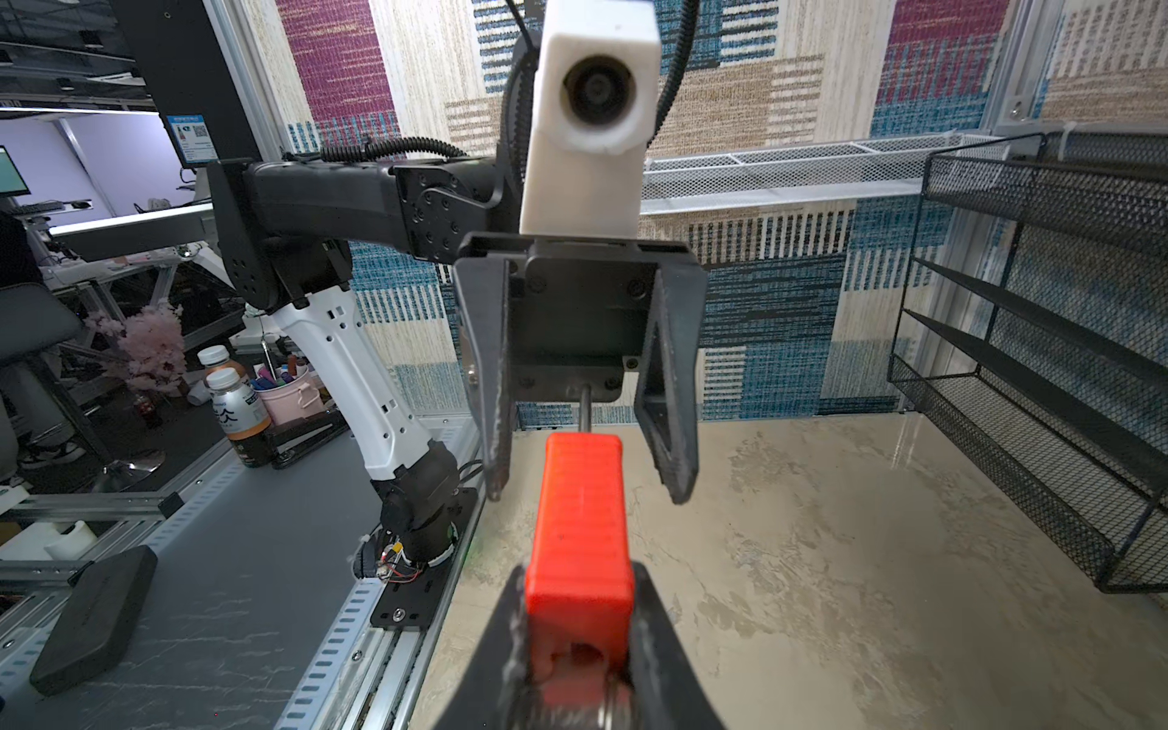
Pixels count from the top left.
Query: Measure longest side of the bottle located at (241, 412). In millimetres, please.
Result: 169
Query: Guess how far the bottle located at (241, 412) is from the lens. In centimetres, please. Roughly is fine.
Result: 69
